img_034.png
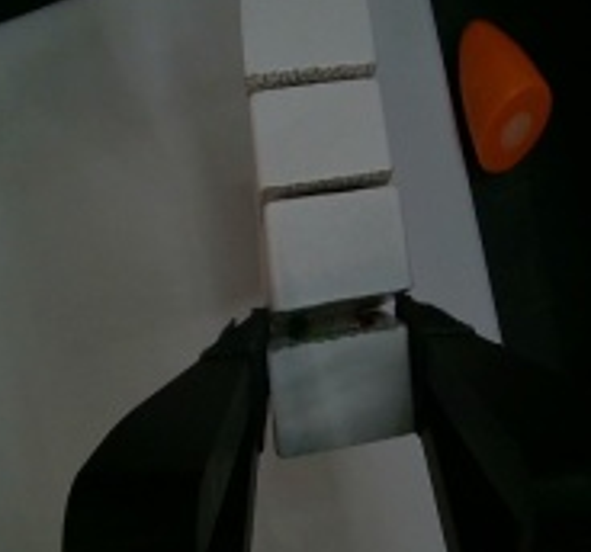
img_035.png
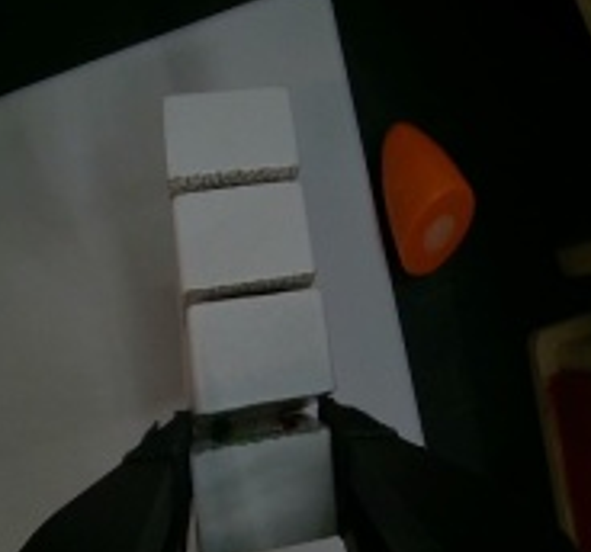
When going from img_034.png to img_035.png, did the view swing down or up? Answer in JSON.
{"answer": "up"}
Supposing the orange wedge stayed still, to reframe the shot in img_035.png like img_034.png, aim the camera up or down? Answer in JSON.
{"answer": "down"}
